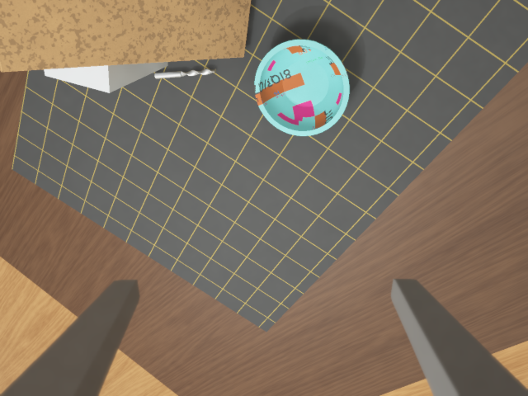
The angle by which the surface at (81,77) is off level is 0°.
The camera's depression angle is 55°.
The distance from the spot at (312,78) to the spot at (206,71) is 9.9 centimetres.
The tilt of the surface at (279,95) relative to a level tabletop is 38°.
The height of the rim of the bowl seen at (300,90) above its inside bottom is 2.1 centimetres.
